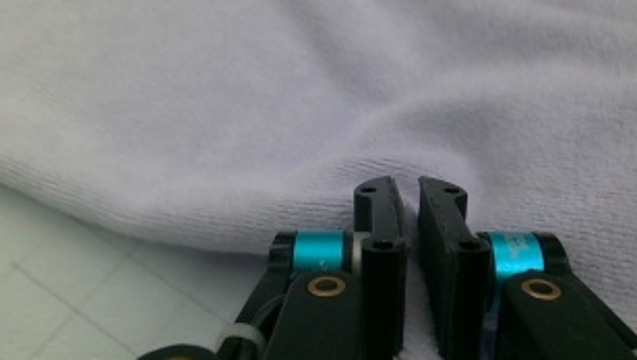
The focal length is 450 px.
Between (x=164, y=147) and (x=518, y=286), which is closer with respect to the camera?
(x=518, y=286)

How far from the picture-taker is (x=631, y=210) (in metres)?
0.098

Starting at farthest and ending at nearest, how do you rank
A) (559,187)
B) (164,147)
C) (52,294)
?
(164,147) > (52,294) > (559,187)

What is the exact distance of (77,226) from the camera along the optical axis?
0.475 ft

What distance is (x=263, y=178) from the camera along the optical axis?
13.5 centimetres

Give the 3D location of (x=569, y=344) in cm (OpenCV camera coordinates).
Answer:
(3.3, 2.2, 5.6)

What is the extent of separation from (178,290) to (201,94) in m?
0.075

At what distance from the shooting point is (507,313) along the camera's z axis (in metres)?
0.067

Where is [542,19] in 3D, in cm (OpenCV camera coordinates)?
(8.8, -6.3, 17.0)

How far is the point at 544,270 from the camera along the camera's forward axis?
76 millimetres

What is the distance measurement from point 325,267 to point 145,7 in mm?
161

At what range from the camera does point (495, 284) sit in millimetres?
78

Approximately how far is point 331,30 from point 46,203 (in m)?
0.118

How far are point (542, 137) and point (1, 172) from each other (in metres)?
0.170

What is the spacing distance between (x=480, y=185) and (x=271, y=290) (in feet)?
0.234

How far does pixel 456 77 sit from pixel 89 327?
0.142 metres

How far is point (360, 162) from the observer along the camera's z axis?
0.417ft

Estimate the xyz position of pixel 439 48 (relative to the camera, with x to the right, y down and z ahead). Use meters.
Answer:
(0.047, -0.051, 0.173)

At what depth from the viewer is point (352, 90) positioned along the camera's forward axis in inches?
6.59

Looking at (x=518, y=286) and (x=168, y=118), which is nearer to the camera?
(x=518, y=286)

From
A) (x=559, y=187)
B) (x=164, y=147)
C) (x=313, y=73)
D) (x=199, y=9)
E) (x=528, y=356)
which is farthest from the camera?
(x=199, y=9)

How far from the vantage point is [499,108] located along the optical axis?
139 mm

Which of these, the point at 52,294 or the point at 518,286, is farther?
the point at 52,294
